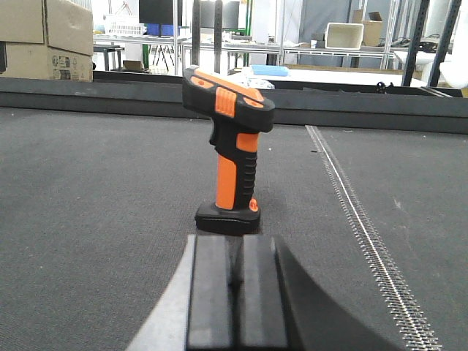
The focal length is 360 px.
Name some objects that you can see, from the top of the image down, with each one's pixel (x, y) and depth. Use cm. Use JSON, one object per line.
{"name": "cardboard box", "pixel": [42, 39], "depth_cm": 91.5}
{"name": "orange and black handheld scanner", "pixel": [238, 113], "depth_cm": 37.1}

